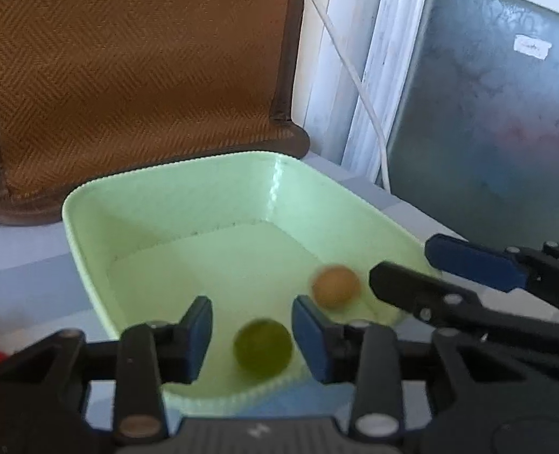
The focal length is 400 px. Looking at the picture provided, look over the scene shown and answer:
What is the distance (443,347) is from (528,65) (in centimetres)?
37.5

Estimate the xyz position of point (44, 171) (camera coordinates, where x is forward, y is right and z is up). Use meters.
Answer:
(0.328, -0.220, 0.051)

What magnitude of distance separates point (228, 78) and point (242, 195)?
0.189 meters

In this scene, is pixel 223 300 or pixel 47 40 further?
pixel 47 40

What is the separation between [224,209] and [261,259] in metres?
0.048

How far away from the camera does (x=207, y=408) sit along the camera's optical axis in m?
0.124

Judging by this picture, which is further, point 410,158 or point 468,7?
point 410,158

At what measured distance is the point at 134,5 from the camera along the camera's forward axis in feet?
0.990

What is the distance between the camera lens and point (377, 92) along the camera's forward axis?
0.469 meters

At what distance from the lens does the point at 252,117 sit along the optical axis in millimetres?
477

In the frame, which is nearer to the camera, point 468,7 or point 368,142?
point 468,7

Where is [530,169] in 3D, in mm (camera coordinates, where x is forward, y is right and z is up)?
(365, 269, 59)

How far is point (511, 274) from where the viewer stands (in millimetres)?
163

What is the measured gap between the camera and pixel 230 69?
1.365 ft

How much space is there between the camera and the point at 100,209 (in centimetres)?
23.4

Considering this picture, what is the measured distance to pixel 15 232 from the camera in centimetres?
26.4

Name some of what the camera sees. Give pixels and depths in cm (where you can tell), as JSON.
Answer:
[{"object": "tan fruit", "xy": [336, 285]}, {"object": "green fruit", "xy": [263, 347]}, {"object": "mat", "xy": [125, 31], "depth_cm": 31.1}]

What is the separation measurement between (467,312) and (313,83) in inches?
17.94
